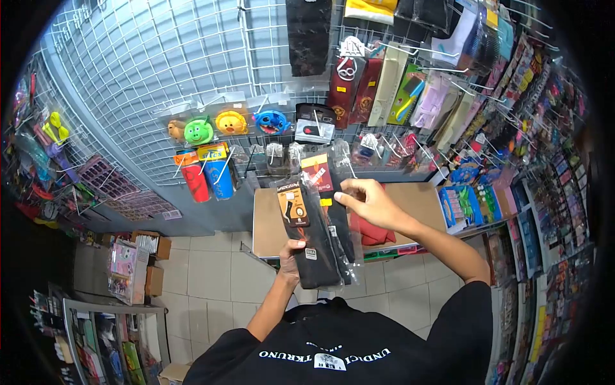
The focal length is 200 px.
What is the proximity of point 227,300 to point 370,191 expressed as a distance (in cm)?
141.6

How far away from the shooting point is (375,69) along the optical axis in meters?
0.35

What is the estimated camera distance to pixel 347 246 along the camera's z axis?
34.8 centimetres

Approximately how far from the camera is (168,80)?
356 mm

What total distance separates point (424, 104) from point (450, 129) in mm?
165

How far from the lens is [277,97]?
17.79 inches

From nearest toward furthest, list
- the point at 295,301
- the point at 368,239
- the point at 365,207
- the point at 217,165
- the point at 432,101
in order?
the point at 365,207
the point at 432,101
the point at 217,165
the point at 368,239
the point at 295,301

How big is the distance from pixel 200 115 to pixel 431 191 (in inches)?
41.74

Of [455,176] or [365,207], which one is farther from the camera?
[455,176]

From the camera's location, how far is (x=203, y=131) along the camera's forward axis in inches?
19.56

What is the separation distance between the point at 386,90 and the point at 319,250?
16.15 inches

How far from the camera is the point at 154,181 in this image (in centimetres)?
75.2

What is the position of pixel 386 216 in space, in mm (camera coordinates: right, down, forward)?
(131, 32, 283)

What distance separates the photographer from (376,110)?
1.531 ft

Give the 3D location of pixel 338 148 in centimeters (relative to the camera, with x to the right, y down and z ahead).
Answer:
(11.9, -15.1, 60.6)

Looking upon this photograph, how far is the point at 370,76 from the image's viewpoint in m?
0.37

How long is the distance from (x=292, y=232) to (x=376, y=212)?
6.41 inches

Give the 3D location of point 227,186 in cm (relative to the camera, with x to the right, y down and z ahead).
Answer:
(-26.6, -3.4, 68.0)

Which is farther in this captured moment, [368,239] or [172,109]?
[368,239]

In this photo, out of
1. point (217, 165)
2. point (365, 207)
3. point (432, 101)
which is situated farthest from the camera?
point (217, 165)

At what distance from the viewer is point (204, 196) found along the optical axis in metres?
0.67

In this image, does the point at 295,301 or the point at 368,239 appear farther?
the point at 295,301

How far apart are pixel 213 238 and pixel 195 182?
3.219ft
